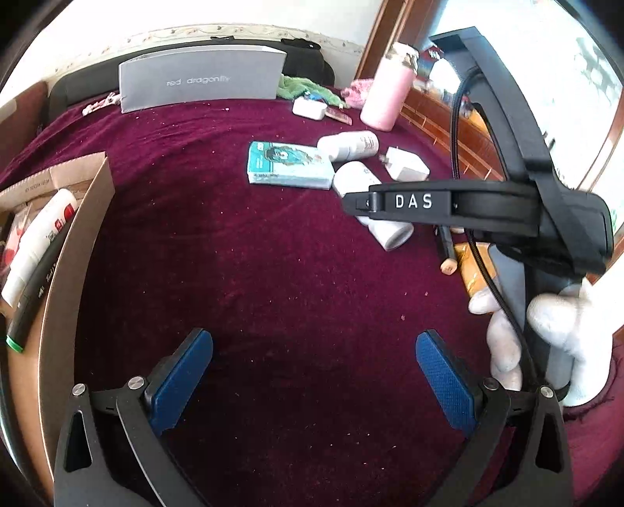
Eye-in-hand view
How much depth separates the spot at pixel [391, 156] from the spot at pixel [341, 84] (centimetres)? Round it. Answer: Approx. 109 cm
How much depth separates the spot at pixel [290, 428] from the spot at pixel [275, 318] (centimetres)? Round it. Answer: Approx. 3 cm
How much depth separates the spot at pixel [142, 378] from the spot at pixel [362, 88] (centimetres)? Round it. Answer: Approx. 36 cm
Please tell me the depth of the spot at pixel [299, 276] as seen from the camera. In centimetres, please. Round it. Answer: Approx. 15 cm
